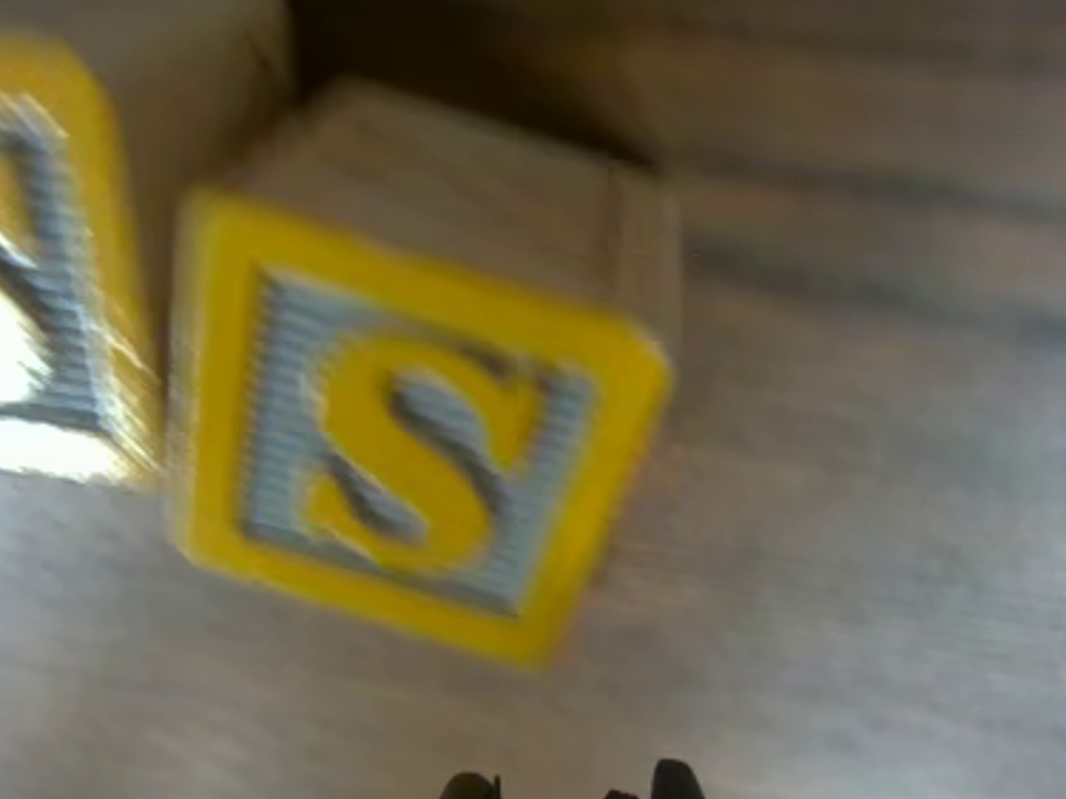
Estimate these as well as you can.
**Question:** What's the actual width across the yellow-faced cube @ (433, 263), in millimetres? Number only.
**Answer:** 32

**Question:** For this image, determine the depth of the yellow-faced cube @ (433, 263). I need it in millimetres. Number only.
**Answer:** 56

